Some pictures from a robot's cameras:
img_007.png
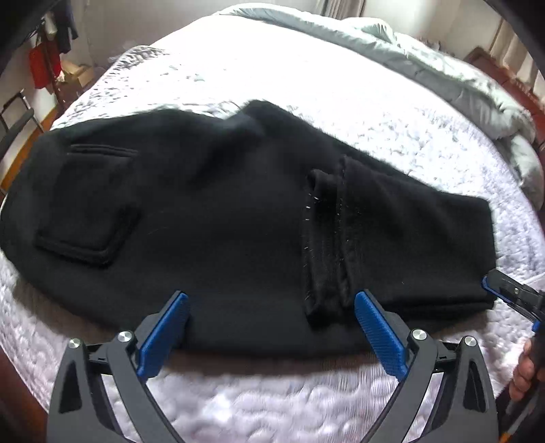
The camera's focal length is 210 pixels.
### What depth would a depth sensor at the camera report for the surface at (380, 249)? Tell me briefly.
The camera depth at the surface at (380, 249) is 14.8 centimetres.

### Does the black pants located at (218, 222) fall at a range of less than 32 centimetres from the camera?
Yes

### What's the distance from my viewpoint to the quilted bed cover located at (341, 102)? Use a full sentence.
The distance between the camera and the quilted bed cover located at (341, 102) comes out to 29.0 centimetres.

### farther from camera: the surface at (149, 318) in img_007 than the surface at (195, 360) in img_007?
No

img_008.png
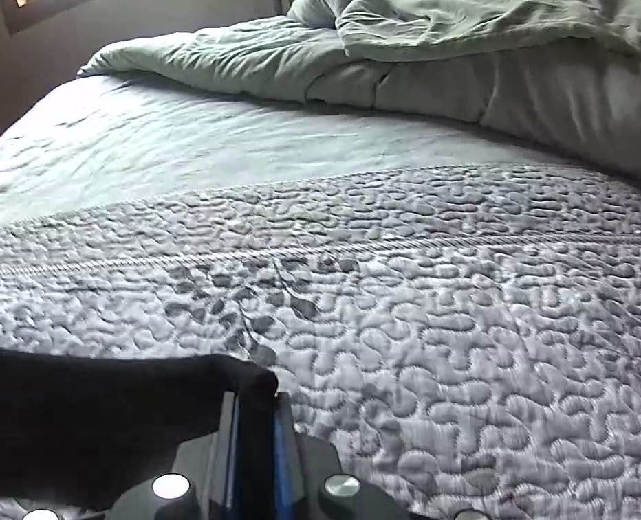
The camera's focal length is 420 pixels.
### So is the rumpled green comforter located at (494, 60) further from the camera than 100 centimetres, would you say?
No

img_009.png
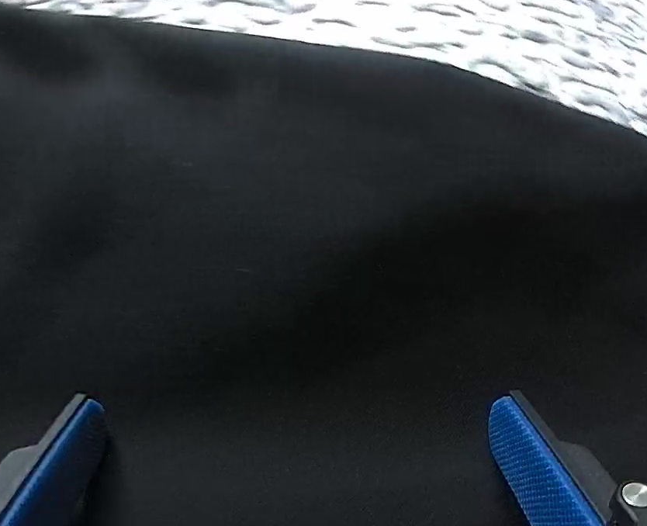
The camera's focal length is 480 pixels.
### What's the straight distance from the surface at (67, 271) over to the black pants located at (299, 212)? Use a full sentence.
The distance of the surface at (67, 271) from the black pants located at (299, 212) is about 7.1 centimetres.

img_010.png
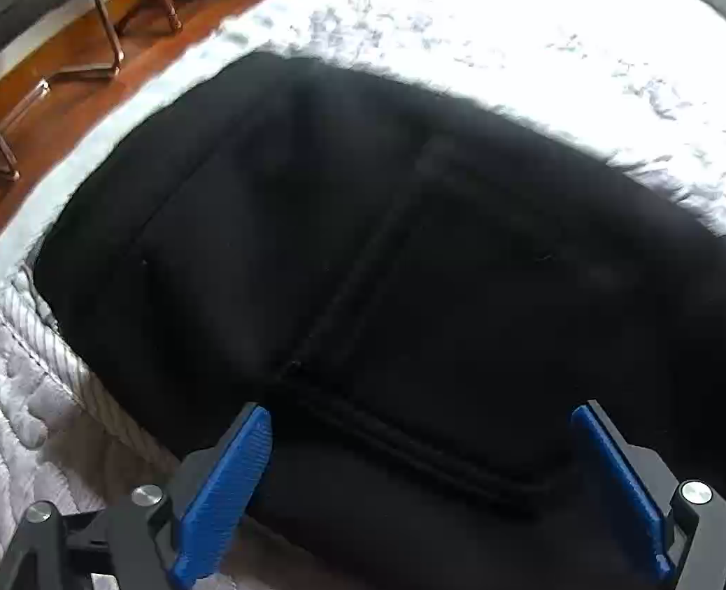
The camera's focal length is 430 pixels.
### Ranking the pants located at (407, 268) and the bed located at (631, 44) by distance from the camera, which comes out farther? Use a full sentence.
Of the pants located at (407, 268) and the bed located at (631, 44), the camera is farther from the bed.

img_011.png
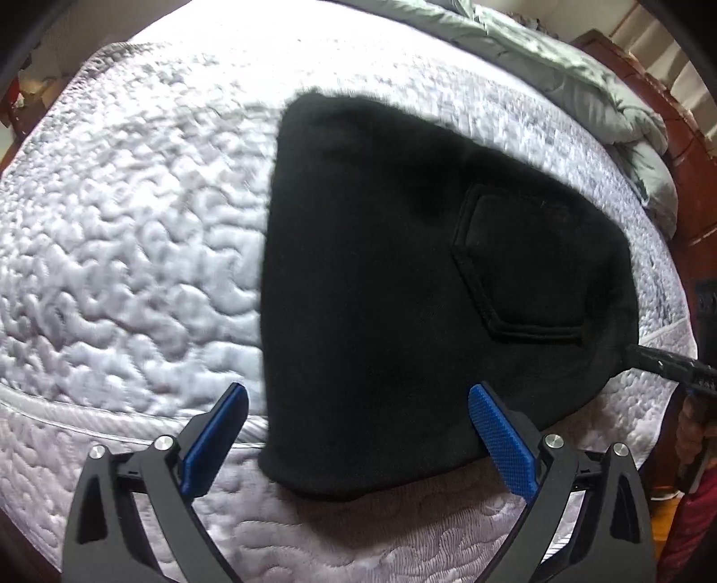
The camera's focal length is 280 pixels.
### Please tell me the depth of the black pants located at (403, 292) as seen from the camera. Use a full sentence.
Seen from the camera, the black pants located at (403, 292) lie at a depth of 12.3 centimetres.

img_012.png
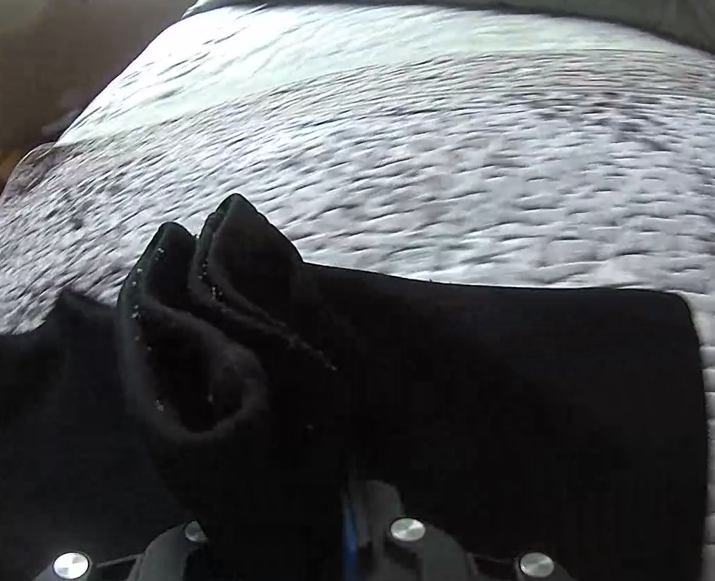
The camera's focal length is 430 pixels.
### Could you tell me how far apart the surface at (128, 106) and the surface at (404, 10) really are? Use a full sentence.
A straight line from the surface at (128, 106) to the surface at (404, 10) would be 62.6 centimetres long.

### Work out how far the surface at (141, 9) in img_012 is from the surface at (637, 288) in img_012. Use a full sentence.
The direct distance between the surface at (141, 9) in img_012 and the surface at (637, 288) in img_012 works out to 232.7 centimetres.

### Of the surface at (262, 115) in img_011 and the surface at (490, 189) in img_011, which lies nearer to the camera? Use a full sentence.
Of the surface at (490, 189) in img_011 and the surface at (262, 115) in img_011, the one nearer the lens is the surface at (490, 189) in img_011.

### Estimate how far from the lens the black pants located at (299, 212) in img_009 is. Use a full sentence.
Looking through the camera, the black pants located at (299, 212) in img_009 is about 13.6 centimetres away.

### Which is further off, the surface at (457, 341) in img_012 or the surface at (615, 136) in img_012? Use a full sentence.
When the surface at (457, 341) in img_012 and the surface at (615, 136) in img_012 are compared by camera distance, the farther is the surface at (615, 136) in img_012.

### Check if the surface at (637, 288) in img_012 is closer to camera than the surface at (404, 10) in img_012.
Yes

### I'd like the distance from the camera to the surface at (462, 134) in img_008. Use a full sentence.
In camera coordinates, the surface at (462, 134) in img_008 has a depth of 61.2 centimetres.

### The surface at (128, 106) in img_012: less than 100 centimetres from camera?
Yes

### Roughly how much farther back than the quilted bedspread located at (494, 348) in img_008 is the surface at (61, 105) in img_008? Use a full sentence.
The depth of the surface at (61, 105) in img_008 exceeds that of the quilted bedspread located at (494, 348) in img_008 by 81.2 centimetres.

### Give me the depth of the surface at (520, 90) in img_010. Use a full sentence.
The camera is separated from the surface at (520, 90) in img_010 by 27.1 centimetres.

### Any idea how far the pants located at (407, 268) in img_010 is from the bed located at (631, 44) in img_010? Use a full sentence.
The straight-line distance between the pants located at (407, 268) in img_010 and the bed located at (631, 44) in img_010 is 46.2 centimetres.

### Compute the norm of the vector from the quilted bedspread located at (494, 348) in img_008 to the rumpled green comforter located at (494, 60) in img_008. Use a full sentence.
The actual distance between the quilted bedspread located at (494, 348) in img_008 and the rumpled green comforter located at (494, 60) in img_008 is close to 45.8 centimetres.

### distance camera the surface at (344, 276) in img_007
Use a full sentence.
The surface at (344, 276) in img_007 appears at a camera distance of 13.6 centimetres.

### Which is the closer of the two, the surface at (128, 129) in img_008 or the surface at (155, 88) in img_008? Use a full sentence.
For the surface at (128, 129) in img_008 versus the surface at (155, 88) in img_008, closer to the camera is the surface at (128, 129) in img_008.

